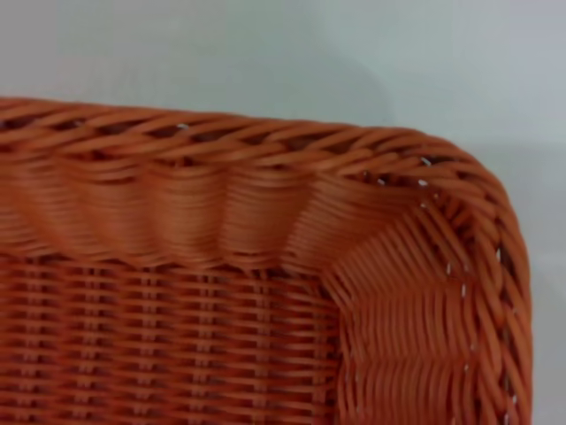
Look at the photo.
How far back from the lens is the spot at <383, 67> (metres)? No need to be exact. 0.27 metres.
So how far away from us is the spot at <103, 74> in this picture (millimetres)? Roughly 245 millimetres.
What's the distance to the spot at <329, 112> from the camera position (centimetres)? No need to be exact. I'd say 27 centimetres.
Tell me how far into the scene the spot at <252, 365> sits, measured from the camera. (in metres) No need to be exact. About 0.24 metres from the camera.
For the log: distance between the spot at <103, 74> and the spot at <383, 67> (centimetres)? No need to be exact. Somewhere around 14 centimetres.
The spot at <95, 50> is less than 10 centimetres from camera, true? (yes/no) No.
